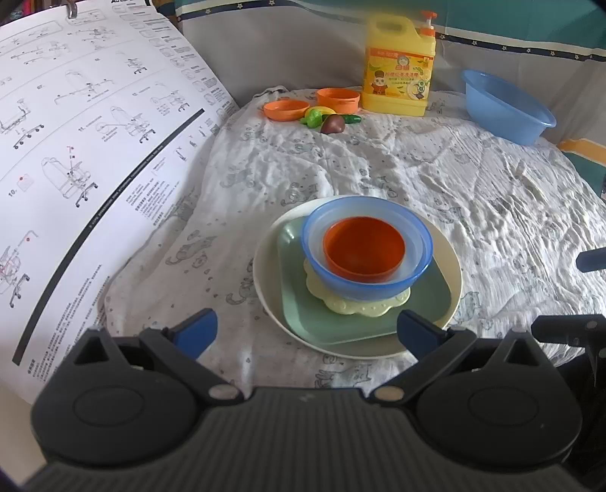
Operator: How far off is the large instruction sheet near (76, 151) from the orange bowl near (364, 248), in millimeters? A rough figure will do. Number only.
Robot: 369
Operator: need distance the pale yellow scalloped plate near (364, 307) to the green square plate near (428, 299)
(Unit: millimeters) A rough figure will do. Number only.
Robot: 59
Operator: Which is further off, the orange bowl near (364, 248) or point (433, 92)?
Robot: point (433, 92)
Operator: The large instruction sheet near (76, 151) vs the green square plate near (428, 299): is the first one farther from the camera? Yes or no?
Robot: Yes.
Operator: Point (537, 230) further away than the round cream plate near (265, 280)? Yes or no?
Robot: Yes.
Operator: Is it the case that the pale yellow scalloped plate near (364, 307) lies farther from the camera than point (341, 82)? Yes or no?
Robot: No.
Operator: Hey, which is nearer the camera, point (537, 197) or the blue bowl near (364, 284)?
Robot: blue bowl near (364, 284)
